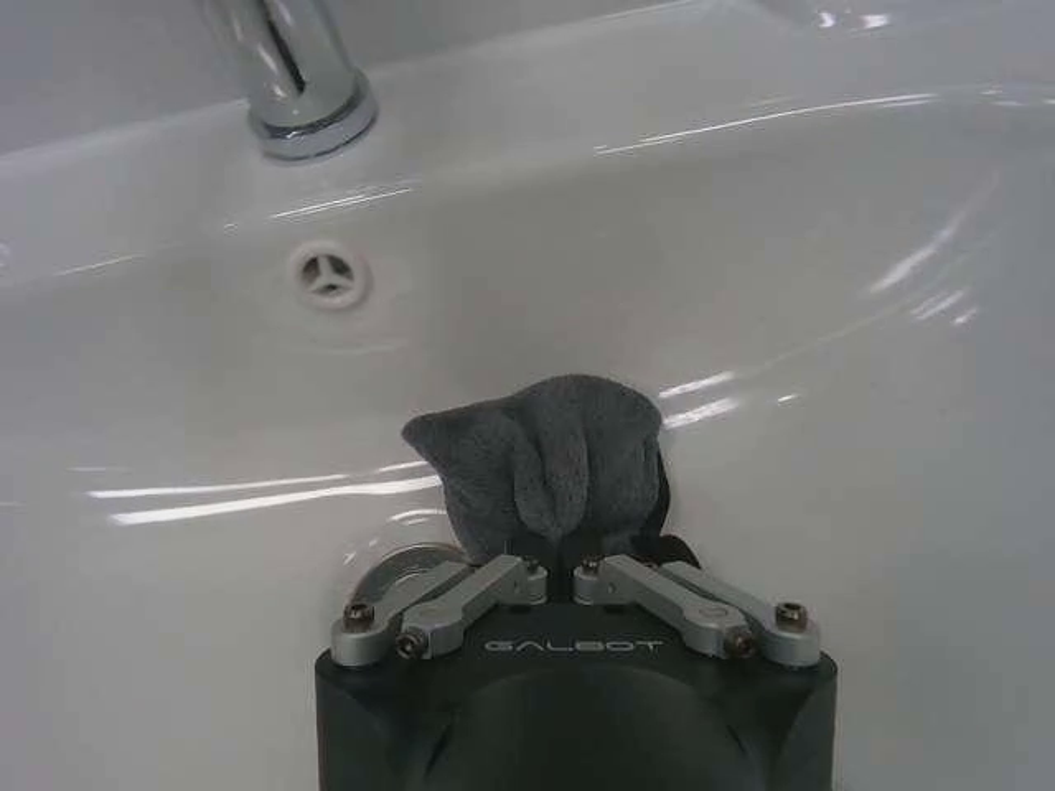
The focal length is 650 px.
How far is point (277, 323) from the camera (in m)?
0.241
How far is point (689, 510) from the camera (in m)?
0.241
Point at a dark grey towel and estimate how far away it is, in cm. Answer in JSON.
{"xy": [551, 460], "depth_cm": 20.7}
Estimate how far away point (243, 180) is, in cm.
24.2
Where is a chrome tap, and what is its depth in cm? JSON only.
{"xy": [314, 102], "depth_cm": 23.2}
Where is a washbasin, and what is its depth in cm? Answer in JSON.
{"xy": [808, 259], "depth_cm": 22.8}
